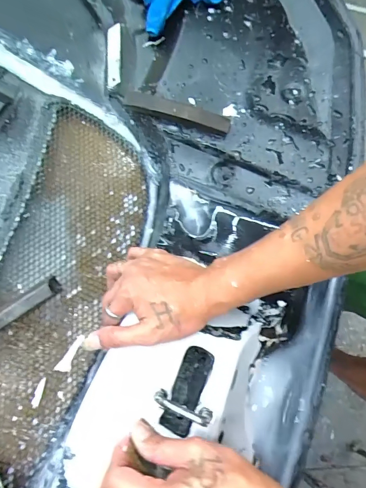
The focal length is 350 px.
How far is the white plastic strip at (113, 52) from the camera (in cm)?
50.0
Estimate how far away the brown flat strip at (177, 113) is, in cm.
44.3
